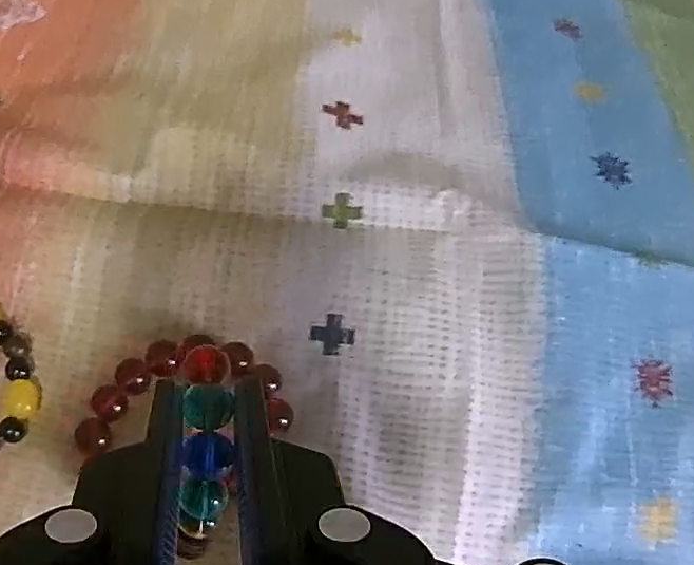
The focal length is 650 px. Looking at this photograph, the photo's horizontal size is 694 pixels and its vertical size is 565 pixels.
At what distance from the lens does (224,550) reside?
0.650 ft

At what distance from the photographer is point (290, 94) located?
29.9 centimetres

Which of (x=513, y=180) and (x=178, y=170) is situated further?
(x=513, y=180)

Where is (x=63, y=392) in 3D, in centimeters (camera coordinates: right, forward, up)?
(-10.1, 21.6, -4.1)

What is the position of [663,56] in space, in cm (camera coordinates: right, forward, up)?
(22.0, 38.1, 14.4)

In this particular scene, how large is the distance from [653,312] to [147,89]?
0.257 m

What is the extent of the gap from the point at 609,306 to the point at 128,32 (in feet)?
0.891

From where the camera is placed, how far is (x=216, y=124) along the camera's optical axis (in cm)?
28.3

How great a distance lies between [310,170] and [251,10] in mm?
120

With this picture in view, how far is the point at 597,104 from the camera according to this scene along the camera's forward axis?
33.9 cm

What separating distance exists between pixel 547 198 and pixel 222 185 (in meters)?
0.150

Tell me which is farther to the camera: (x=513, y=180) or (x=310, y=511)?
(x=513, y=180)

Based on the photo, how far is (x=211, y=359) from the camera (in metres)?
0.226

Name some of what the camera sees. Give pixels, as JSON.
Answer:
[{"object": "dark red bracelet", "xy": [136, 382]}, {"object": "multicoloured glass bead bracelet", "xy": [205, 435]}]

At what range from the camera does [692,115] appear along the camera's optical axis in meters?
0.354

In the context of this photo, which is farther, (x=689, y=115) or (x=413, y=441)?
(x=689, y=115)

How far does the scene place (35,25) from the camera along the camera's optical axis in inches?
11.95

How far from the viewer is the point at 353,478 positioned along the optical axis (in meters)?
0.215
